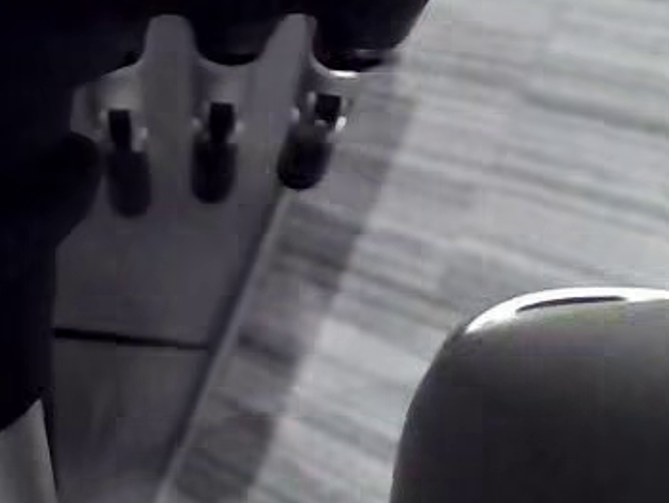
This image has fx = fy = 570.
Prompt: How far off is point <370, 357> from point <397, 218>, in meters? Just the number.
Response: 0.140

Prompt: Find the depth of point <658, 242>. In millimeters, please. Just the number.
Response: 556

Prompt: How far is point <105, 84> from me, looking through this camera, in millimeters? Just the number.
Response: 133

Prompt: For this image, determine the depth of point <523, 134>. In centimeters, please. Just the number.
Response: 57.6

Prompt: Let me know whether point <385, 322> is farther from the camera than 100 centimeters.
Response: no

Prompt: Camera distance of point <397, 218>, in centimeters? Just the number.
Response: 59.2

